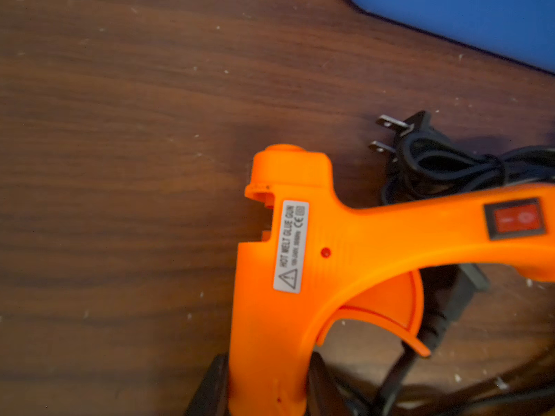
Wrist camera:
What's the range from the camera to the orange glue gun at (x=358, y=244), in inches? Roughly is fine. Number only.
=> 3
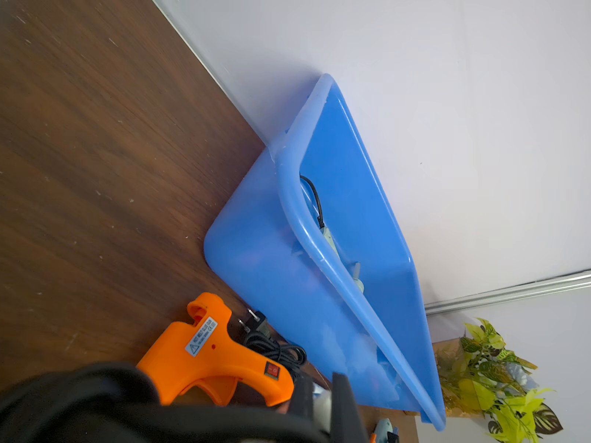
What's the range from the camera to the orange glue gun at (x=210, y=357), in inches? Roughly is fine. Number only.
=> 7
